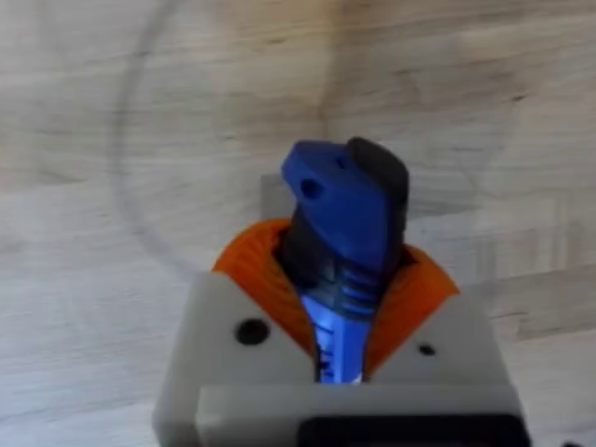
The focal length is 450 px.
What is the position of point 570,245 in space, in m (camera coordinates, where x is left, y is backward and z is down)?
(-0.156, -0.249, 0.013)

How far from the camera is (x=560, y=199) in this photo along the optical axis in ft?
0.784

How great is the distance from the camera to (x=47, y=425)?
11.14 inches

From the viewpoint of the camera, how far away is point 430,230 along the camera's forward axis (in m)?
0.244

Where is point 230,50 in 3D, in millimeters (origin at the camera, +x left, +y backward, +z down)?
(31, -210, -79)

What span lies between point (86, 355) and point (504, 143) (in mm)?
256

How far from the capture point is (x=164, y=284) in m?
0.252

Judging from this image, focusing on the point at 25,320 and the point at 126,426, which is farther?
the point at 126,426

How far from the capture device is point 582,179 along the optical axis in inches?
9.26

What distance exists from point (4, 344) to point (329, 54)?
0.764 ft

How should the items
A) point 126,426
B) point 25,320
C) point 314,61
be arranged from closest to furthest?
1. point 314,61
2. point 25,320
3. point 126,426

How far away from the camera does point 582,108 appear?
22.1 centimetres

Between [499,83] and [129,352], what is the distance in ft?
0.806

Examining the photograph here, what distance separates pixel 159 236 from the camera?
9.53 inches

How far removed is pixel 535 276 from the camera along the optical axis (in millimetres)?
256

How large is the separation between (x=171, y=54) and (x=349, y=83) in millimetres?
82

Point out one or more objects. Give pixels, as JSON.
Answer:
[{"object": "blue handle", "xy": [337, 198]}]

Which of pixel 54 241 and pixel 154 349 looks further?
pixel 154 349
